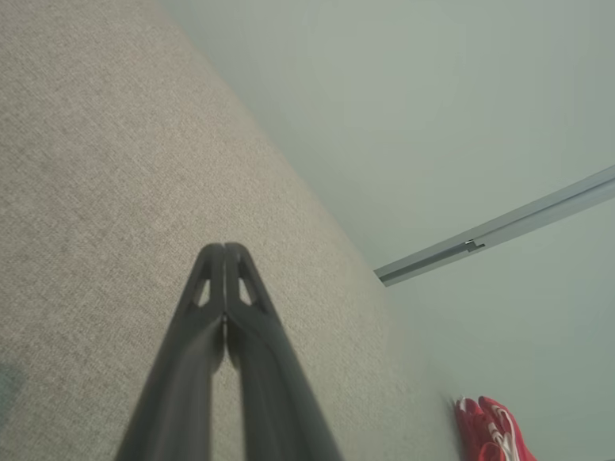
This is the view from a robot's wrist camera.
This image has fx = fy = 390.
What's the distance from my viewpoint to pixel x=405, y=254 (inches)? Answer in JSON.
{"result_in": 38.1}

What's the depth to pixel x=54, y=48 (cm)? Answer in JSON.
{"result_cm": 20.6}

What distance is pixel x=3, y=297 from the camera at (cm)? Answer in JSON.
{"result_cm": 13.1}

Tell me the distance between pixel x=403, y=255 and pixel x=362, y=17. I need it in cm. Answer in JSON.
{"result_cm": 52.9}

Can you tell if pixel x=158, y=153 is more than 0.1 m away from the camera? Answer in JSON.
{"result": true}

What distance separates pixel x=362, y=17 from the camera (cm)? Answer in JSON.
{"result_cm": 67.0}

